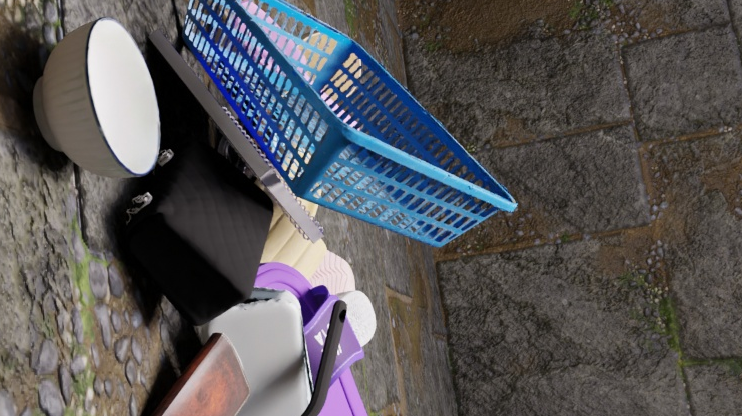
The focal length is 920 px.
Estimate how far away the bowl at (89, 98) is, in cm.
68.0
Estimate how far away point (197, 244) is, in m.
0.765
